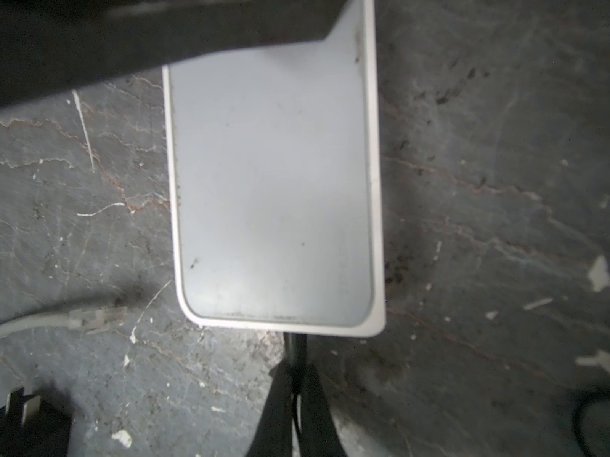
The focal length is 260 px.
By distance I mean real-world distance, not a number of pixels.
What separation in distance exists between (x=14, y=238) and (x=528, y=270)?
24.7cm

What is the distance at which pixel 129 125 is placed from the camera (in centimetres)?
11.9

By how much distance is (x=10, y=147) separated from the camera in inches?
5.60

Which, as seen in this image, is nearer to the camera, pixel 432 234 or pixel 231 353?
pixel 432 234

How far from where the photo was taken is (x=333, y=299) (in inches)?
2.94

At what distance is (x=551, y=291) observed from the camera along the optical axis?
8.0 centimetres

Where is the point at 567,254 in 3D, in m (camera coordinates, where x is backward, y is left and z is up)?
(-0.078, -0.079, -0.007)

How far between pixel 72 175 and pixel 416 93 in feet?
0.54

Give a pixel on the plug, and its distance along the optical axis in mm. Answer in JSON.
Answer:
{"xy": [296, 347], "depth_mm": 87}

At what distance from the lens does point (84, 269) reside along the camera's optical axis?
0.428 ft

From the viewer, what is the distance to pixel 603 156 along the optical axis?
75 mm

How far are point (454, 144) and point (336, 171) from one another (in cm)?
4.3

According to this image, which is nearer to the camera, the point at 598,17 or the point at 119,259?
the point at 598,17

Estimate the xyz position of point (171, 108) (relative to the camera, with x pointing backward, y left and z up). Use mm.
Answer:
(-87, 46, 39)

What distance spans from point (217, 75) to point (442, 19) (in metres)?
0.07

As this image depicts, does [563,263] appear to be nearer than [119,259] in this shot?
Yes

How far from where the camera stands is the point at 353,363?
0.314ft

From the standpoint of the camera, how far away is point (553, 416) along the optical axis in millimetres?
81
